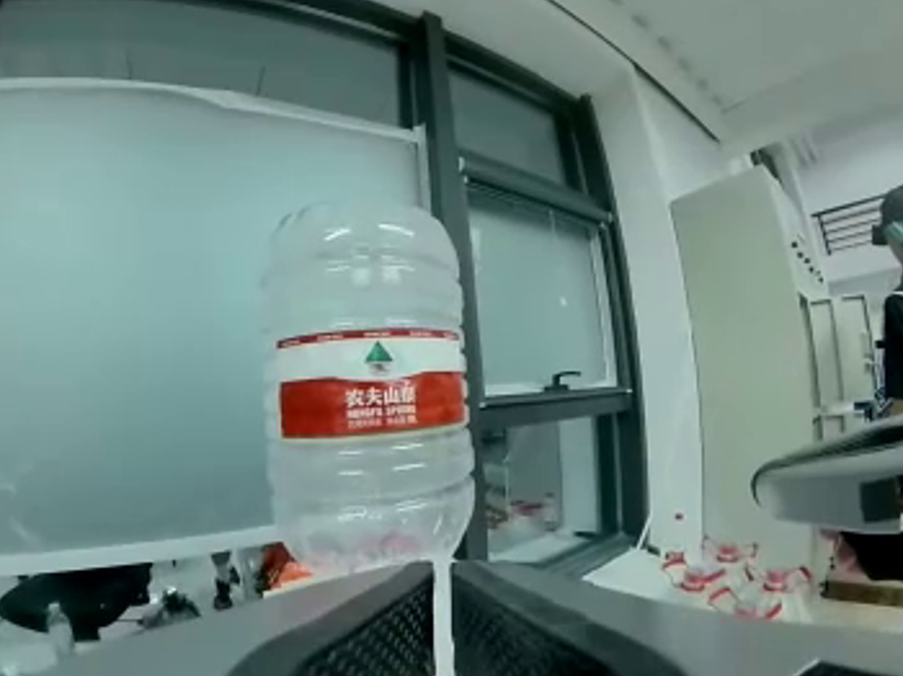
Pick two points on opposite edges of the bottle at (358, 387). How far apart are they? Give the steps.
Actual span ≈ 20.5 cm
Edge pixels: (265, 395), (463, 380)
Span in the image = √((463 − 265)² + (395 − 380)²) = 199 px
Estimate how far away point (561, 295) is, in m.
1.475
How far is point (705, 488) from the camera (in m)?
1.286
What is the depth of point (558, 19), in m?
1.222
